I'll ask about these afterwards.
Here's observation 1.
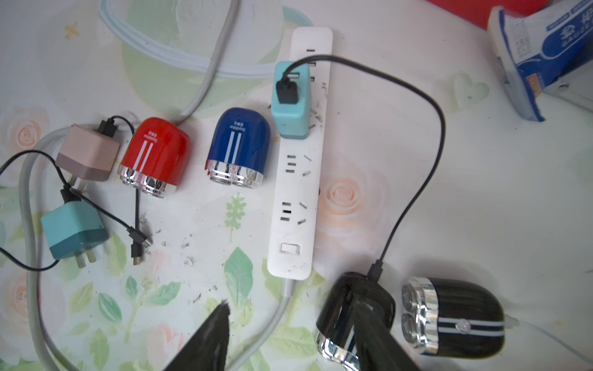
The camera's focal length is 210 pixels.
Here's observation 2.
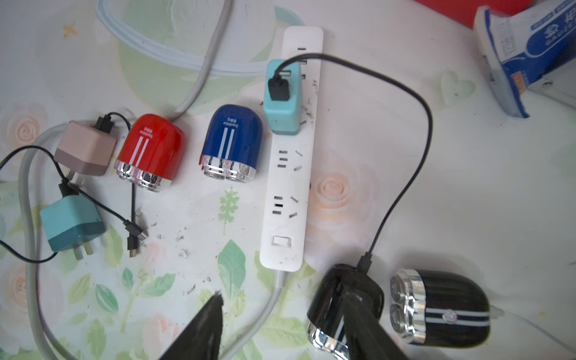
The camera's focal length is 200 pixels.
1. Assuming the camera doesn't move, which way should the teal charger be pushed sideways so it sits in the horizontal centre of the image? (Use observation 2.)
right
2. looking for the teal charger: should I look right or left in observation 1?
left
